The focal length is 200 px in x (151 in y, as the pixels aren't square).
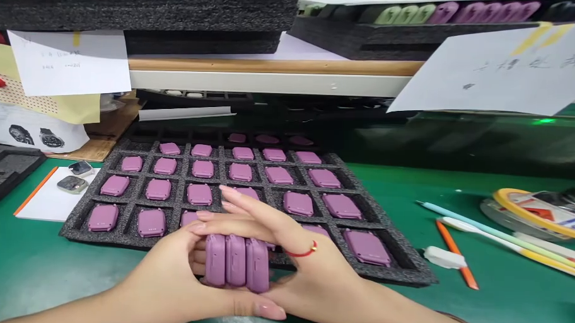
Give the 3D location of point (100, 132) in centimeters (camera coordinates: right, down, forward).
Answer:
(-40.1, -9.4, 34.6)

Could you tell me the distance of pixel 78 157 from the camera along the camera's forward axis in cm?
27.5

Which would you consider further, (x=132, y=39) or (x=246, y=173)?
(x=246, y=173)

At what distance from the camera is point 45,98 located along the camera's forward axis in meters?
0.175

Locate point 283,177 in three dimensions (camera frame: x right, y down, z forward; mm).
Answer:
(-6, 37, 398)

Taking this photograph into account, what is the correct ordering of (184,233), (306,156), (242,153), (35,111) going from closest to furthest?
(184,233), (35,111), (242,153), (306,156)

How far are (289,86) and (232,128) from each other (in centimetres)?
24.2

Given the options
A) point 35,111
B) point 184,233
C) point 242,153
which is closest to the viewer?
point 184,233

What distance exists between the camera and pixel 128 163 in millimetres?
293

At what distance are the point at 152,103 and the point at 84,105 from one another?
0.371m

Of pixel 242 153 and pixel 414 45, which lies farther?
pixel 242 153

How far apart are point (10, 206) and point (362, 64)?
1.804ft

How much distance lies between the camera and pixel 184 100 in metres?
0.560

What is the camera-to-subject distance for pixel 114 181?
0.250 m

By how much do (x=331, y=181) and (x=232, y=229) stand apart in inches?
11.25

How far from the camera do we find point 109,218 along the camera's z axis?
20.5 centimetres

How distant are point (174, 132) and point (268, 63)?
0.266m

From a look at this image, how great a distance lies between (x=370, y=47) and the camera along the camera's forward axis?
0.935ft

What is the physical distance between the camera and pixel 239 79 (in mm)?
261

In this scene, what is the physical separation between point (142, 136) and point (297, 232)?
0.380 meters

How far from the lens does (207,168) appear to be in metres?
0.355

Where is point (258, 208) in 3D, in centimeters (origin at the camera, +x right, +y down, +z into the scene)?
(-1.7, 4.3, 15.2)

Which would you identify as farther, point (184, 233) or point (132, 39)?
point (132, 39)
